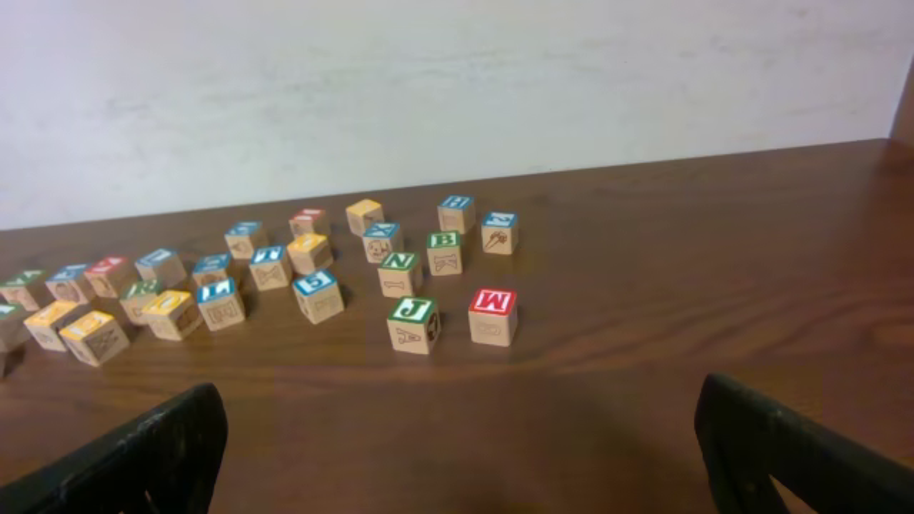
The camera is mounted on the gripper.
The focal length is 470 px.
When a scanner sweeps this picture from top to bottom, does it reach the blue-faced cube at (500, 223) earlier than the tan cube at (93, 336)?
Yes.

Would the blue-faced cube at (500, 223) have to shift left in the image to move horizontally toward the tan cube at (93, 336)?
Yes.

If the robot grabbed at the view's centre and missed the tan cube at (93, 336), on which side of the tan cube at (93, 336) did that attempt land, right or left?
Right.

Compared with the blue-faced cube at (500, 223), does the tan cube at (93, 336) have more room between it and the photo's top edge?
Yes.

